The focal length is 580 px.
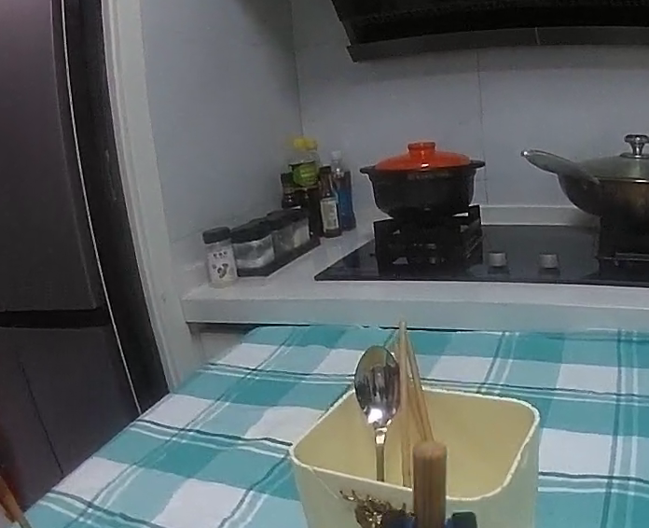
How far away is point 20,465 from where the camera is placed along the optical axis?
1586mm

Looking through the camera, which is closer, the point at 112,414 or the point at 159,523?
the point at 159,523

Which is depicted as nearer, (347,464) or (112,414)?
(347,464)

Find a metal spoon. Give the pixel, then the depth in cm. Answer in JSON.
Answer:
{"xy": [377, 387], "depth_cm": 45.6}

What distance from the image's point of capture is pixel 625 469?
47.0 centimetres

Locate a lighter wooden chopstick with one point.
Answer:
(431, 505)

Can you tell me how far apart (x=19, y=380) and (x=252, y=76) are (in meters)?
0.988

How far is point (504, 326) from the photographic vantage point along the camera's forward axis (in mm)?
821

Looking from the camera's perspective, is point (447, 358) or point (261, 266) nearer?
point (447, 358)

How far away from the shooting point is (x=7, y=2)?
3.454 ft

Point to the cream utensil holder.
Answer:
(482,477)

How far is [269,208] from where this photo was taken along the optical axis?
4.476ft

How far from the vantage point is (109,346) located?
3.749ft

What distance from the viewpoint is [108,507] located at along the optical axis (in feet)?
1.830

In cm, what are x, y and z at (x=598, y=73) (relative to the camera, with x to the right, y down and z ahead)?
(59.4, -46.3, 115.5)

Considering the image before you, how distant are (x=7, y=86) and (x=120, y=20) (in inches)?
15.48

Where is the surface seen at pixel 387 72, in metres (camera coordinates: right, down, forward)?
(0.141, -0.486, 1.384)

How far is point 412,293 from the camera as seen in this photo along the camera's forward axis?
90.8 cm

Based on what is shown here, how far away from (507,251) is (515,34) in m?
0.509

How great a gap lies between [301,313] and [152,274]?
0.294 meters
